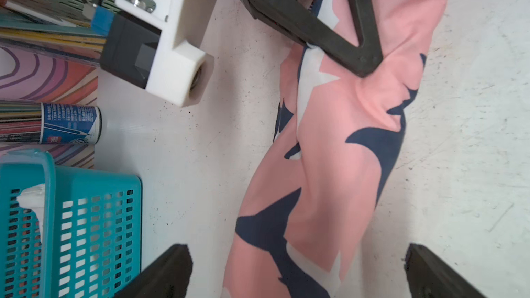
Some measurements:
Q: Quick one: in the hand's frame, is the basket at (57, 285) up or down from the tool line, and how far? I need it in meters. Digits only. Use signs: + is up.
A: -0.153
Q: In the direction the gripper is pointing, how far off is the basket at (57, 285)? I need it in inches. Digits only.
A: 3.2
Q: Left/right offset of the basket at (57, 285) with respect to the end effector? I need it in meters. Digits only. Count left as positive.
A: 0.244
